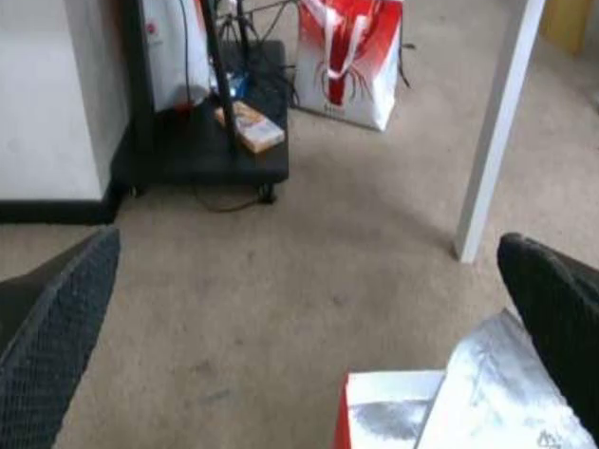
the point at (x=102, y=271) vs the point at (x=428, y=9) nearer = The point at (x=102, y=271)
the point at (x=366, y=22) depth value = 126 centimetres
the point at (x=338, y=68) camera range = 132 centimetres
which farther the point at (x=552, y=281) vs the point at (x=236, y=97) = The point at (x=236, y=97)
Euclidean the point at (x=552, y=281)–the point at (x=261, y=128) = 107 centimetres
the point at (x=102, y=271) / the point at (x=366, y=22) distance = 125 centimetres
